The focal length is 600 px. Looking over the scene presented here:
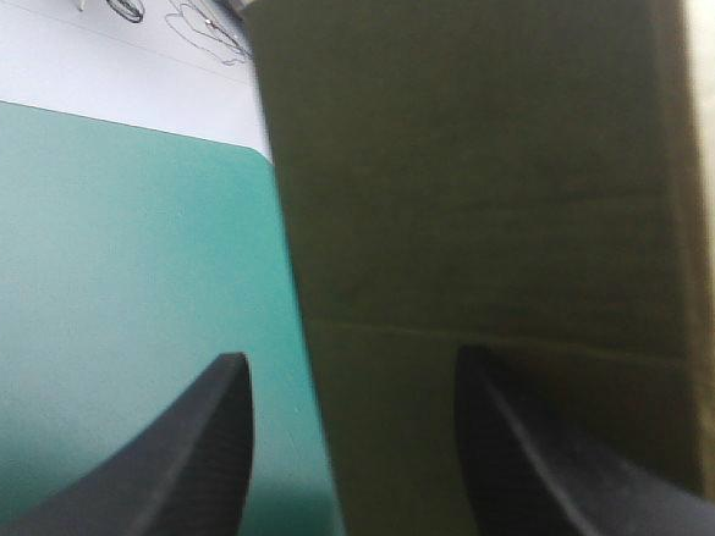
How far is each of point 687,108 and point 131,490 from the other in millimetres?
89

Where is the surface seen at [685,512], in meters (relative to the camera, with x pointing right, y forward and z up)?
(0.034, 0.066, -0.025)

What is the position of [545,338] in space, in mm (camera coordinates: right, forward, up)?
(33, 109, -12)

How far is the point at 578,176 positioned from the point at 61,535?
0.280 feet

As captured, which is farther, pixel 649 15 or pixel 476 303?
pixel 476 303

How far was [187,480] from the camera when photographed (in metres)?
0.08

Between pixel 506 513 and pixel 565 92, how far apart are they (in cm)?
6.5

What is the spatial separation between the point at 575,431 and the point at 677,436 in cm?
2.3

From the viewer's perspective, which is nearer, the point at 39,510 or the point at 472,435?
the point at 39,510

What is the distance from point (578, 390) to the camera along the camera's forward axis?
10.7 cm

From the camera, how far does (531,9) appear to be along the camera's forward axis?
0.10 meters

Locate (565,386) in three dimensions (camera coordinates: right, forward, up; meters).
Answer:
(0.036, 0.109, -0.021)

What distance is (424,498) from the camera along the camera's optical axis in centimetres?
14.3

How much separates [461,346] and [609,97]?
0.06m

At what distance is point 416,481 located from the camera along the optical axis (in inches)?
5.66

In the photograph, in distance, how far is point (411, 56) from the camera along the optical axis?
11.4 centimetres

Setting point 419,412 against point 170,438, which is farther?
point 419,412

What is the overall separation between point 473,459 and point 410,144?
60mm

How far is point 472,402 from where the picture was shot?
106 millimetres

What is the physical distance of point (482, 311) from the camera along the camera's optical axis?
11.7 centimetres

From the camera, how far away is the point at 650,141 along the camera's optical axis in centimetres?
8.9
